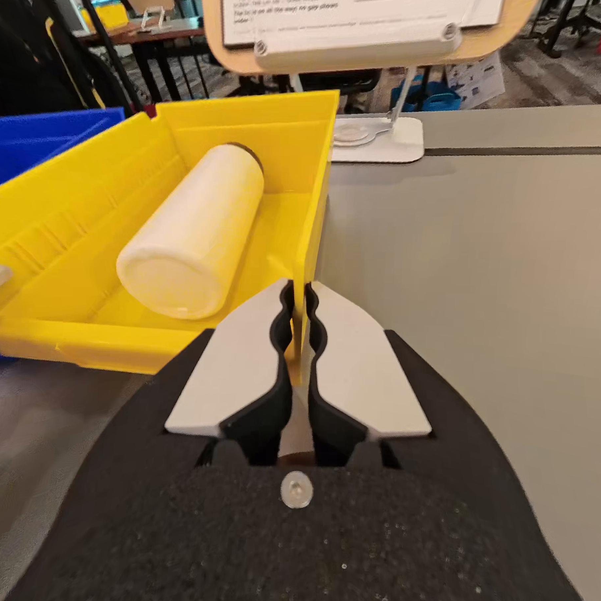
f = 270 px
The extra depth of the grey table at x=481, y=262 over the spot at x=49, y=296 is 5.0 cm.
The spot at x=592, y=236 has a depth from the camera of 25.4 cm.
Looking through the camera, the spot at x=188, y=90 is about 314.0 cm away.
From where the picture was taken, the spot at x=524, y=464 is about 14.7 cm away.
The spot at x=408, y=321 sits 21.4 cm from the camera.
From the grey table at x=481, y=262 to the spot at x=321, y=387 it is 24.3 cm.
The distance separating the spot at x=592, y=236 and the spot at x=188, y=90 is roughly 405.5 cm.
